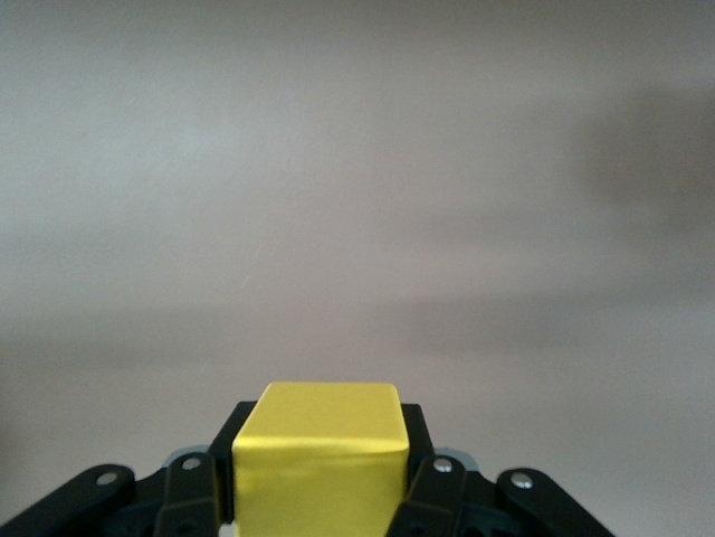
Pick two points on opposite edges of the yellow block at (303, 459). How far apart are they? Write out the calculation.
Real size: about 4.7 cm
Edge pixels: (234, 459), (406, 459)
Size in the image = 406 - 234 = 172 px
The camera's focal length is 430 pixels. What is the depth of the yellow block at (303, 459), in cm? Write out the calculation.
Distance = focal length * real size / size in the image = 430 * 4.7 / 172 = 11.8 cm
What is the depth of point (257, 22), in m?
0.370
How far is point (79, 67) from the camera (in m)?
0.381
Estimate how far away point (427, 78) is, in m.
0.377
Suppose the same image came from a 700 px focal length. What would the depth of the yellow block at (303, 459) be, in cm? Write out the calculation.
Distance = focal length * real size / size in the image = 700 * 4.7 / 172 = 19.1 cm
